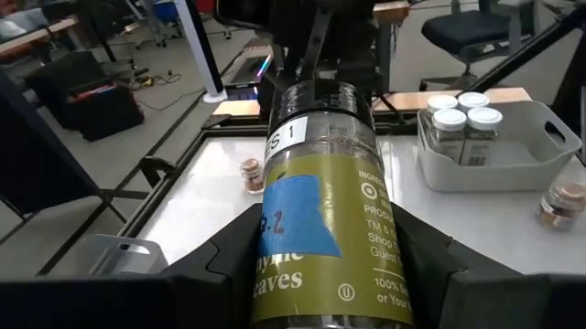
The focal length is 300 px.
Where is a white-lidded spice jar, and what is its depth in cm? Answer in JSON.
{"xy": [485, 118], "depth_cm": 42.5}
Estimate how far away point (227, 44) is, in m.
4.150
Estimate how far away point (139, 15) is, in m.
4.537
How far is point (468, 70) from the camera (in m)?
2.053
